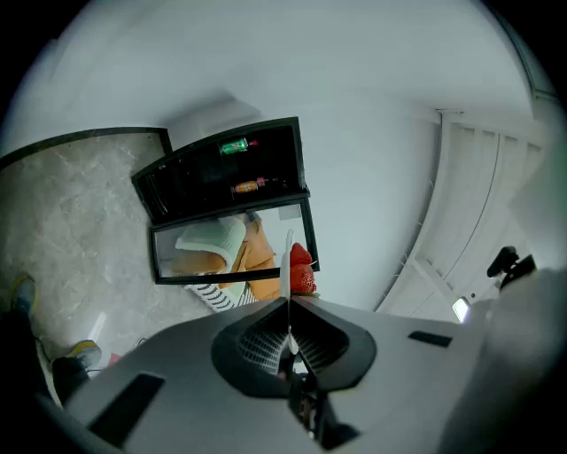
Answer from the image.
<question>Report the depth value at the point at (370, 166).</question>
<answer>Maybe 998 millimetres.</answer>
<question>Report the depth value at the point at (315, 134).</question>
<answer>Maybe 863 millimetres.</answer>
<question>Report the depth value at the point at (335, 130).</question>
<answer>Maybe 852 millimetres.</answer>
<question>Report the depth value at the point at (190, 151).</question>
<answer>Maybe 509 millimetres.</answer>
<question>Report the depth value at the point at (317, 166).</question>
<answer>Maybe 991 millimetres.</answer>
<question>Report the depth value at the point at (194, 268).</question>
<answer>Maybe 640 millimetres.</answer>
